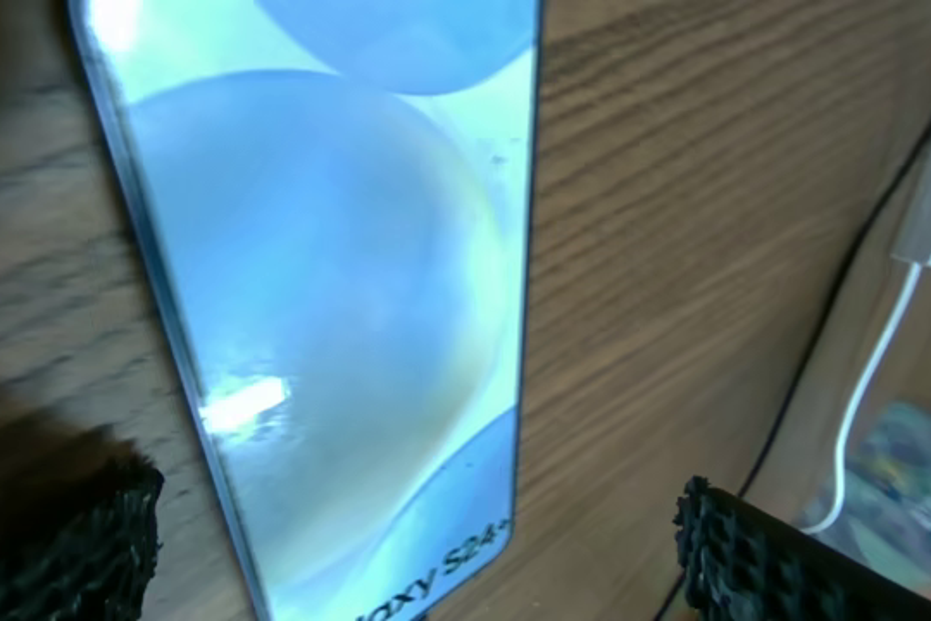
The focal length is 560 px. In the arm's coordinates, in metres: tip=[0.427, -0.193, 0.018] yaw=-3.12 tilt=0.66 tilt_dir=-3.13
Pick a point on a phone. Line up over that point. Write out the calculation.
Phone: pixel (318, 121)
Where the gripper would land: (345, 439)
Gap right in the image ≈ -0.002 m
Gap up in the image ≈ 0.061 m
Image right, in the arm's axes = (cos(yaw), sin(yaw)) = (cos(-3.12), sin(-3.12)) = (-1.000, -0.022)
Image up, in the arm's axes = (-sin(yaw), cos(yaw)) = (0.022, -1.000)
Move = gap right * image right + gap up * image up = -0.002 * (-1.000, -0.022) + 0.061 * (0.022, -1.000) = (0.003, -0.061) m
Goal = tip + move = (0.427, -0.193) + (0.003, -0.061) = (0.430, -0.254) m
Distance to move = sqrt(0.003^2 + (-0.061)^2) = 0.061 m
Lined up before the move (within 0.02 m)? 0.061 >= 0.02, so no
